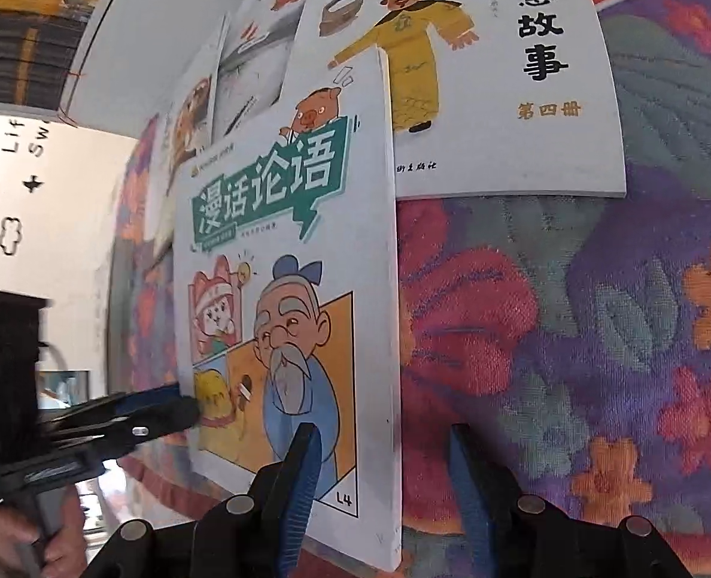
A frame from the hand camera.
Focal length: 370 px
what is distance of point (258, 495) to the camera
0.077 m
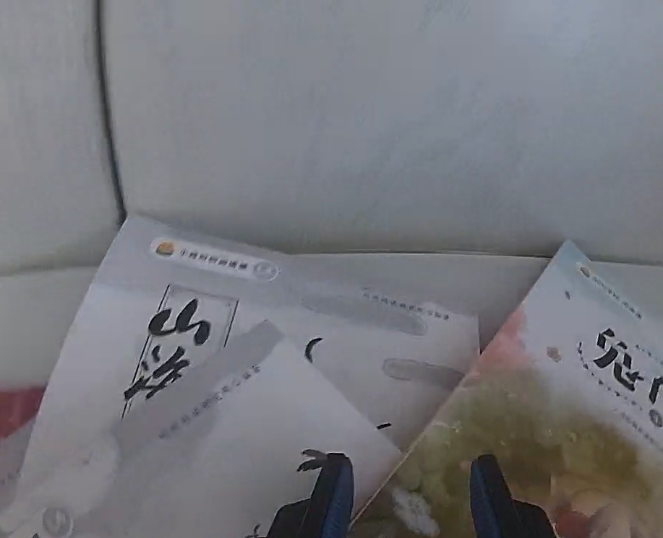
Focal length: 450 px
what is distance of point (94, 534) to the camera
0.112 m
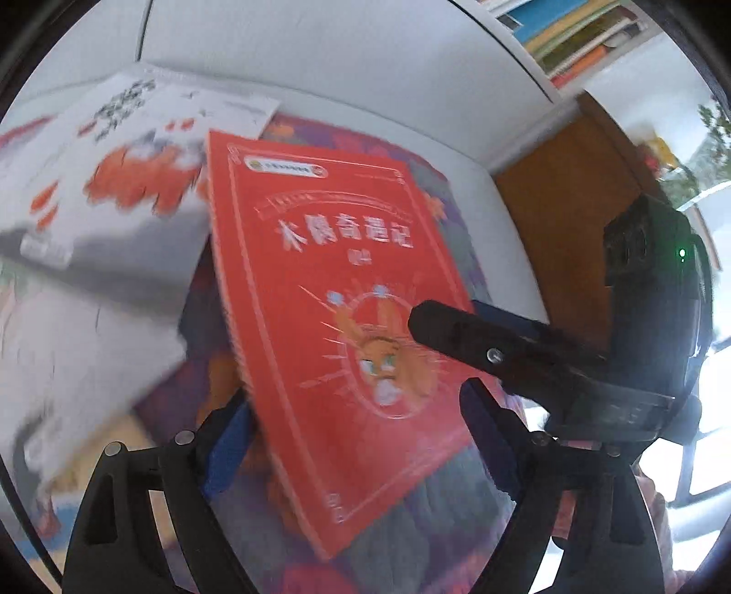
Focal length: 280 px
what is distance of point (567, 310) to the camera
0.307 m
